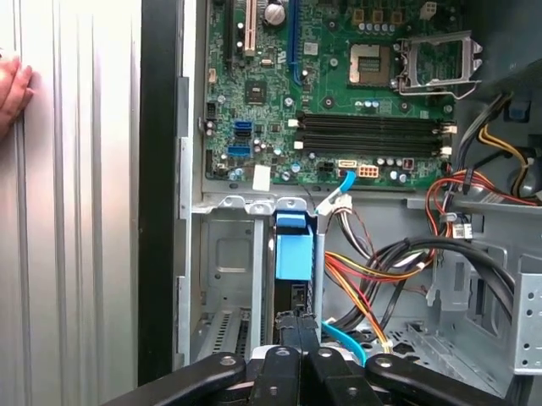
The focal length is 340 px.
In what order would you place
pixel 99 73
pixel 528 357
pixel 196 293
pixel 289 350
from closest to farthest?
1. pixel 289 350
2. pixel 528 357
3. pixel 196 293
4. pixel 99 73

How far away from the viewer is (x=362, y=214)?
35.8 cm

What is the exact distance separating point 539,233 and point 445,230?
9.7cm

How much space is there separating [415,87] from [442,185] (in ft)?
0.34

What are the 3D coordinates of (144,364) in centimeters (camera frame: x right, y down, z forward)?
(-7.0, 8.8, 18.5)

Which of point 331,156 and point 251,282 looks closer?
point 331,156

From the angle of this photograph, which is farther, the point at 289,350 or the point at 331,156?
the point at 331,156

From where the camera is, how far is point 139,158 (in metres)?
0.18

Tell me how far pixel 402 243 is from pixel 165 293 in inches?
8.49

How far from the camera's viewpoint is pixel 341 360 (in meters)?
0.11

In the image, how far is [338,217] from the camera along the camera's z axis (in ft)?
1.13

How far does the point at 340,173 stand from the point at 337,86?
88mm

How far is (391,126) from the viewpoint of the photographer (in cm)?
33.3

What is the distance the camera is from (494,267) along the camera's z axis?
0.25 m

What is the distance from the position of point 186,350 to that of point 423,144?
0.29 m

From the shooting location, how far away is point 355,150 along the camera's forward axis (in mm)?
335

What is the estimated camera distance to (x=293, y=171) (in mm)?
337

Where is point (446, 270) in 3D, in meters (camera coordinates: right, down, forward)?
(0.161, 0.058, 0.304)

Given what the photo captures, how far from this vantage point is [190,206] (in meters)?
0.19

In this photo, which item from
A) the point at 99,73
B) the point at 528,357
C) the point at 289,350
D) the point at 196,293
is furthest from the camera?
the point at 99,73

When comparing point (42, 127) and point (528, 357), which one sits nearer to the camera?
point (528, 357)

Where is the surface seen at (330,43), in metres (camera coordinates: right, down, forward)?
(0.060, -0.164, 0.333)

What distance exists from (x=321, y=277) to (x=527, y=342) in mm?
129
